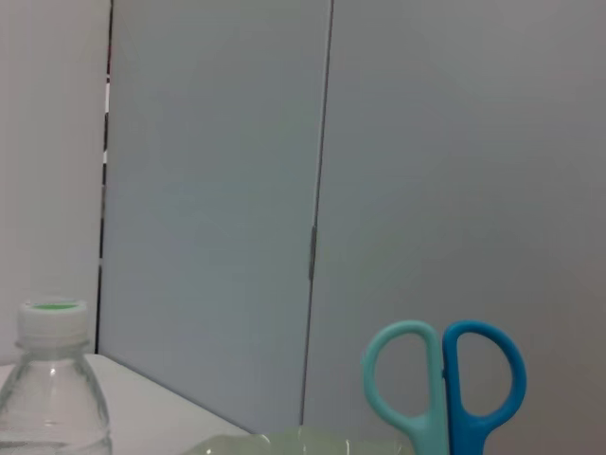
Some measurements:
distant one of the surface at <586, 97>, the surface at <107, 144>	The surface at <107, 144>
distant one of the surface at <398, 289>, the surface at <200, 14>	The surface at <200, 14>
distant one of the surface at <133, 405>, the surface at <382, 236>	The surface at <133, 405>
